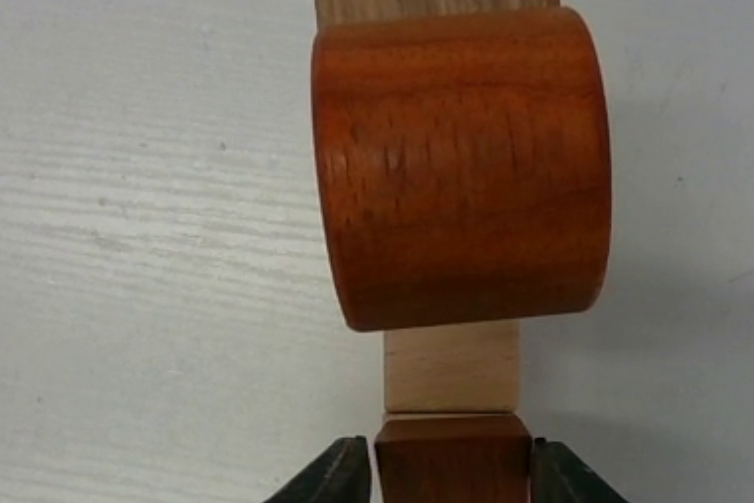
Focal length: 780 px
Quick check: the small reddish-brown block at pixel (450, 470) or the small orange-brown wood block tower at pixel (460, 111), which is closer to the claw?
small reddish-brown block

